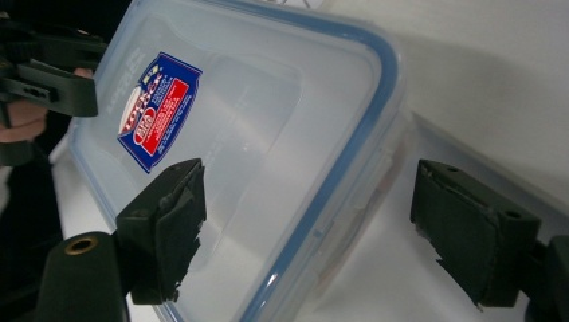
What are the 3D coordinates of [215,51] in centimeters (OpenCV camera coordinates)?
(-3.1, -4.9, 13.1)

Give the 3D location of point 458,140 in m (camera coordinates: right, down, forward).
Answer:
(0.076, -0.009, 0.126)

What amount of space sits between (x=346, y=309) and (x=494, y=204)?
0.093 m

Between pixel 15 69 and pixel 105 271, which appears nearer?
pixel 105 271

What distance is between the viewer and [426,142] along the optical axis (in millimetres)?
139

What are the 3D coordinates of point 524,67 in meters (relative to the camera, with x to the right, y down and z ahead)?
(0.098, -0.038, 0.118)

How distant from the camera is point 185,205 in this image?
0.257 feet

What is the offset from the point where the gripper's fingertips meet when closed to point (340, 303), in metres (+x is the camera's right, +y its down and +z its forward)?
(0.018, 0.061, 0.025)

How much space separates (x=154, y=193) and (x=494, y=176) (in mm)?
130

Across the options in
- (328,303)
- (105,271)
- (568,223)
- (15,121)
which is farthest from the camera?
(15,121)

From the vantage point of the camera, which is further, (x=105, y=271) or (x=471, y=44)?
(x=471, y=44)

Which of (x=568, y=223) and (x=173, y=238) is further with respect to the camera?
(x=568, y=223)

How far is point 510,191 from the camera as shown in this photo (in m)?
0.117

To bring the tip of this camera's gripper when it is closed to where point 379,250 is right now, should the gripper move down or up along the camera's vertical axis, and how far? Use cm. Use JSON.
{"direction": "down", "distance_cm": 3.5}

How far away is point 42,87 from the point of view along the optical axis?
162 mm

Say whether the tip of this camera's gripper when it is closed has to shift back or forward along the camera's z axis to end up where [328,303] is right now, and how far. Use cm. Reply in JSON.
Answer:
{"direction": "forward", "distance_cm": 2.8}

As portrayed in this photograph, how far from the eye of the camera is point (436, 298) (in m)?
0.119

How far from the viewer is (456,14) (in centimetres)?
14.0

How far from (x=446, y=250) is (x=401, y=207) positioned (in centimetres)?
5.9

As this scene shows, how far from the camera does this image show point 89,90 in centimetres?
16.9

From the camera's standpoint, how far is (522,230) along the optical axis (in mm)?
61

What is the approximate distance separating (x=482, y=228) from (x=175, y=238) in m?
0.073

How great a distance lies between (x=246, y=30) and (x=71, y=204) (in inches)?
10.94

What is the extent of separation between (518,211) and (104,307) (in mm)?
85

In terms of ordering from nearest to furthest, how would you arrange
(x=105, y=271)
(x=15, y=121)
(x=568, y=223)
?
1. (x=105, y=271)
2. (x=568, y=223)
3. (x=15, y=121)

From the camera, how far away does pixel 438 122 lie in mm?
132

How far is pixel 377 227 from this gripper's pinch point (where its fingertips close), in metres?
0.052
